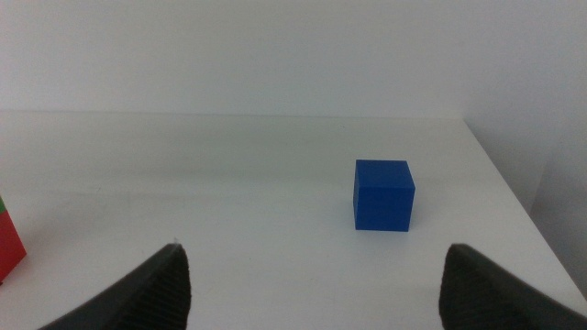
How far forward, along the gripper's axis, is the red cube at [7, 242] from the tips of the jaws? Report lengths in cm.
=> 19.5 centimetres
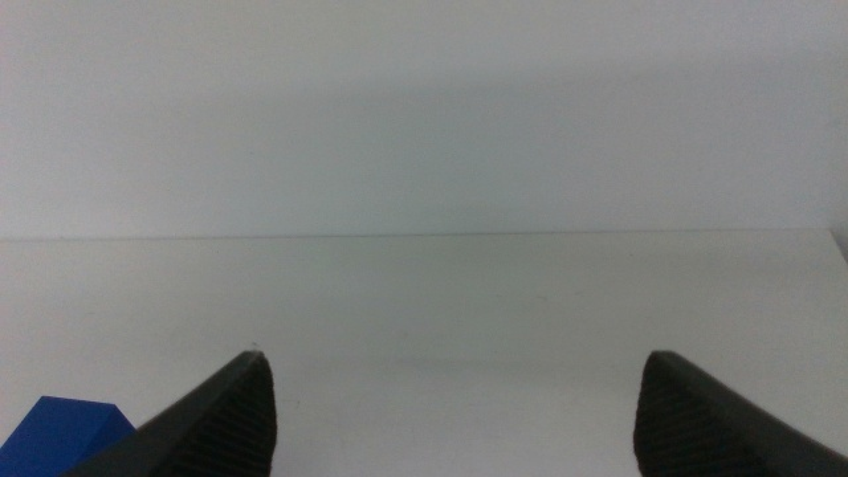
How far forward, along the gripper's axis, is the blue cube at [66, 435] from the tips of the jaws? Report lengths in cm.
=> 16.1 centimetres
